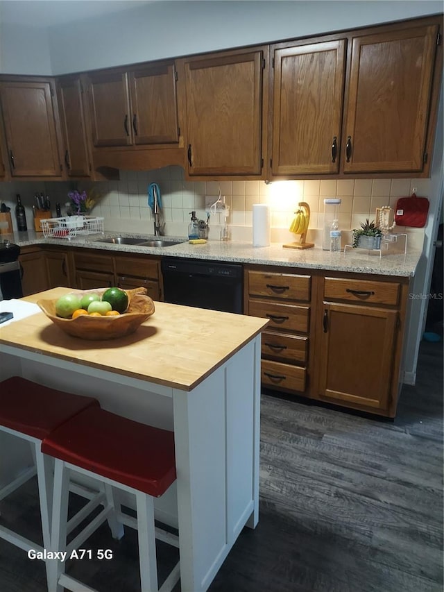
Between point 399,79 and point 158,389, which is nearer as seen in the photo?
point 158,389

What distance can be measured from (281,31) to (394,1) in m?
0.63

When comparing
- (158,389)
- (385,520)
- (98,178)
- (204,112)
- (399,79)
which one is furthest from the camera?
(98,178)

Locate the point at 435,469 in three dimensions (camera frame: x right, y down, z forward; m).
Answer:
(1.08, 0.88, 2.12)

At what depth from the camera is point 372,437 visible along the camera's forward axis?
2.38 m

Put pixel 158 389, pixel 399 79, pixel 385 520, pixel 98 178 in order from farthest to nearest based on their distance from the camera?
pixel 98 178, pixel 399 79, pixel 385 520, pixel 158 389

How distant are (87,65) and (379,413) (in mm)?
3235

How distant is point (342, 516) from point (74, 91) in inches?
137

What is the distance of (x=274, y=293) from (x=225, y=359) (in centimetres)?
142

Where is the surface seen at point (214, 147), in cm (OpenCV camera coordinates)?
(-6, -103, 290)

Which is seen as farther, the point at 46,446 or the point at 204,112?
the point at 204,112

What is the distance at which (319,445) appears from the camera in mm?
2311

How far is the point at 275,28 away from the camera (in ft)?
8.22

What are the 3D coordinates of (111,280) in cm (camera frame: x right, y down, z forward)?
(-88, -13, 330)

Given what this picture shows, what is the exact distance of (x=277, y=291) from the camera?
2615 mm

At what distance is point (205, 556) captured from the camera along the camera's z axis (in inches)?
54.2

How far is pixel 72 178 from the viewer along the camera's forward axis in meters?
3.66

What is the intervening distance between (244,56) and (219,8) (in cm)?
33

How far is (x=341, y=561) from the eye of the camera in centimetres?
160

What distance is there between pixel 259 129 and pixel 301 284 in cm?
106

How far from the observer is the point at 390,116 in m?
2.34

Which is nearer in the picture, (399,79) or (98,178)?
(399,79)

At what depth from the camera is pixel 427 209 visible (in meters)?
2.62
